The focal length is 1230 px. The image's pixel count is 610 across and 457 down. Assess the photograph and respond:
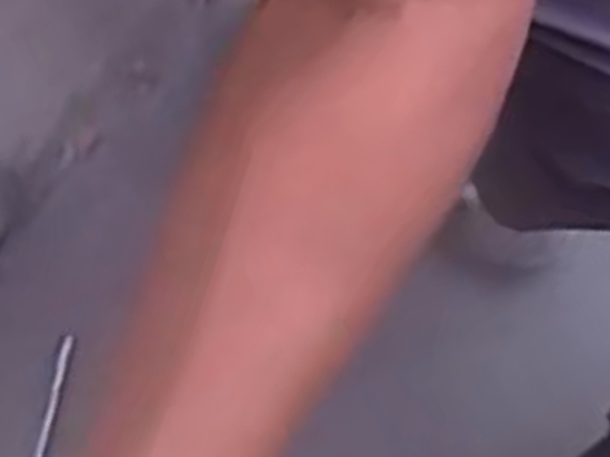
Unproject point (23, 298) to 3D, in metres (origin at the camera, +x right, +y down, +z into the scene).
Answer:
(-0.189, 0.047, 0.823)

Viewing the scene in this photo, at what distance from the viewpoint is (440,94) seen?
34.9 centimetres

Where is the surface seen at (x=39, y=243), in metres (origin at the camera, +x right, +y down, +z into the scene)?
(-0.181, 0.010, 0.832)

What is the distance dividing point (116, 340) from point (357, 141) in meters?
0.514

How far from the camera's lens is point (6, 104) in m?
0.861

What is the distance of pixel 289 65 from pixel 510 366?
21.29 inches

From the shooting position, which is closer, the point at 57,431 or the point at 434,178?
the point at 434,178

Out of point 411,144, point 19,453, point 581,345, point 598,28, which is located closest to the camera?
point 411,144

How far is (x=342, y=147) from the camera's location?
35.1 centimetres

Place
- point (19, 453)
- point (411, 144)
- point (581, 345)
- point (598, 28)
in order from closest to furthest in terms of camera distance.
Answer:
point (411, 144) < point (598, 28) < point (19, 453) < point (581, 345)

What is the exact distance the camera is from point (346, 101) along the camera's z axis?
0.351 meters

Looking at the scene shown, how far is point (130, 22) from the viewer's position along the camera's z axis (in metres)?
0.879

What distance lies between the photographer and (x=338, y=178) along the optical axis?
0.351 metres

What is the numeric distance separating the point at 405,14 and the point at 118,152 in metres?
0.532

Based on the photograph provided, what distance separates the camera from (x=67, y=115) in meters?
0.858

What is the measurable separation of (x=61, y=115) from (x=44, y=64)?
3.9 centimetres

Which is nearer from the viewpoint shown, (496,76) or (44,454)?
(496,76)

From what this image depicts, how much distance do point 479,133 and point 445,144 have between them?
11mm

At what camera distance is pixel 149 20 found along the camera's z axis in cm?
88.0

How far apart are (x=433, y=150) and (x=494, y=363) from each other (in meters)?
0.537

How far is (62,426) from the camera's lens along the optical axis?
0.819 meters

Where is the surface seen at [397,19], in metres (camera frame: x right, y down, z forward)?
(0.026, -0.059, 0.347)

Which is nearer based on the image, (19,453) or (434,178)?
(434,178)
